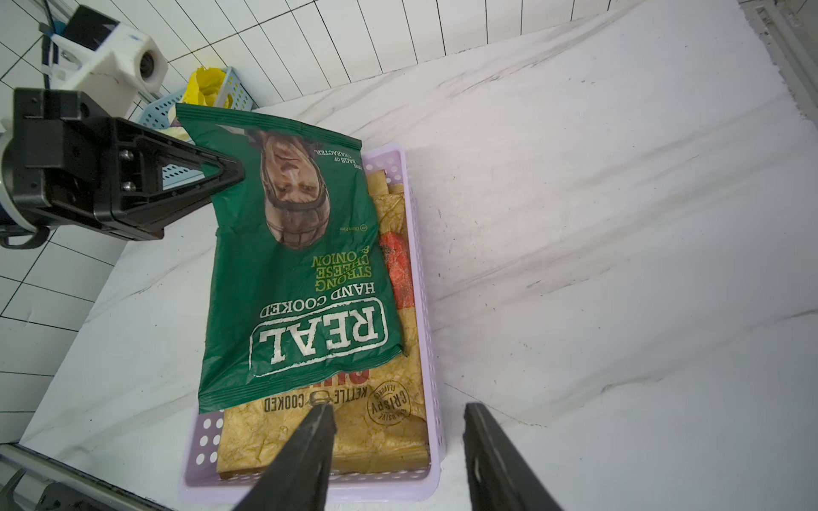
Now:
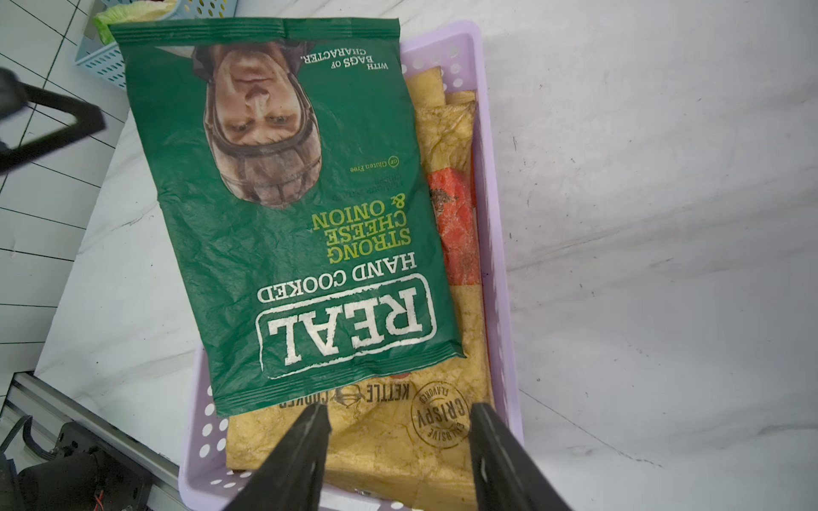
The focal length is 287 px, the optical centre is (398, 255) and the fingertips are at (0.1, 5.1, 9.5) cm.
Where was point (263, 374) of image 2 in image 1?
[250, 372]
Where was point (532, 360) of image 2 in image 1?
[458, 362]
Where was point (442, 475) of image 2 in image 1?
[388, 444]
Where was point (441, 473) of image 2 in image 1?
[387, 443]
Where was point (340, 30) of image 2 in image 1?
[332, 138]
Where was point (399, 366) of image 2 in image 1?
[360, 366]
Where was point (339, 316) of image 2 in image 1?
[319, 324]
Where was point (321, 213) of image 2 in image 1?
[319, 256]
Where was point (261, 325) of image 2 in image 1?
[254, 334]
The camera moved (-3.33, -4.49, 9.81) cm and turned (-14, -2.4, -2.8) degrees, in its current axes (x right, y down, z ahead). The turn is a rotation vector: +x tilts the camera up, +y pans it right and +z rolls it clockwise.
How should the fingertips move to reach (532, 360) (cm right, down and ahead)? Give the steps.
Same point in image 1: (458, 362)
Lens distortion: small
With the camera's turn undone = (458, 362) rotated by (14, 2.4, 2.8) degrees = (463, 291)
Parallax in x = 463 - 532 = -69 px
Pixels from centre = 463 - 398 = 65 px
Depth = (focal length * move right - pixels from centre * move ahead) / parallax = (287 * (-3.33) - 65 * 9.81) / (-69) = (-955.71 - 637.65) / (-69) = -1593.36 / (-69) = 23.1 cm
Right of the camera: about 10.8 cm
Down from the camera: about 7.9 cm
Offset = (right, down, depth) - fingertips = (10.8, 7.9, 23.1) - (0.1, 5.1, 9.5) = (10.7, 2.8, 13.6) cm
Would the fingertips close on that exact spot? no
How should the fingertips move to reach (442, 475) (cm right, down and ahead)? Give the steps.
Same point in image 1: (388, 444)
Lens distortion: small
With the camera's turn undone = (388, 444) rotated by (14, 2.4, 2.8) degrees = (394, 355)
Parallax in y = 355 - 475 = -120 px
Pixels from centre = 355 - 255 = 100 px
Depth = (focal length * move down - pixels from centre * move ahead) / parallax = (287 * (-4.49) - 100 * 9.81) / (-120) = (-1288.63 - 981) / (-120) = -2269.63 / (-120) = 18.9 cm
Right of the camera: about 2.9 cm
Down from the camera: about 13.6 cm
Offset = (right, down, depth) - fingertips = (2.9, 13.6, 18.9) - (0.1, 5.1, 9.5) = (2.8, 8.5, 9.4) cm
Would the fingertips close on that exact spot? no
